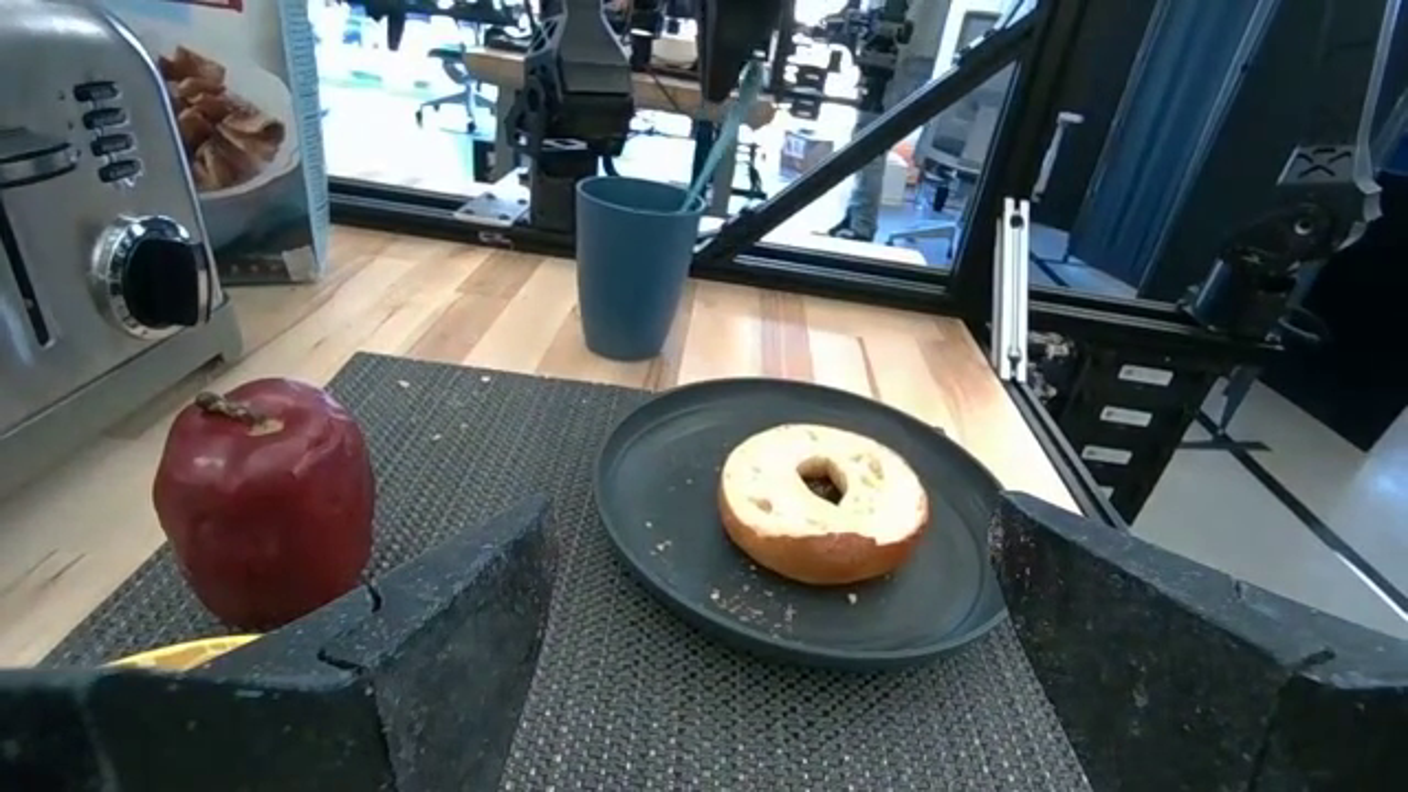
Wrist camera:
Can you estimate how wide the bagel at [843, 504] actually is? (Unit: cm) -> 9.5 centimetres.
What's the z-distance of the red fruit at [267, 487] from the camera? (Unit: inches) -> 8.4 inches.
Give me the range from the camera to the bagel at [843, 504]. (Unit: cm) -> 31.6 centimetres.
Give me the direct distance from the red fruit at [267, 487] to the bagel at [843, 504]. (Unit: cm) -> 21.9 centimetres.
